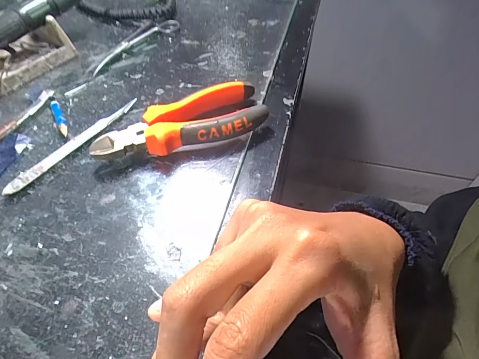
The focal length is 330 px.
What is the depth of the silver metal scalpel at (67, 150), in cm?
29.3
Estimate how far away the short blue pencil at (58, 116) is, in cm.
31.2
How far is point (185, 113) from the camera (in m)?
0.277
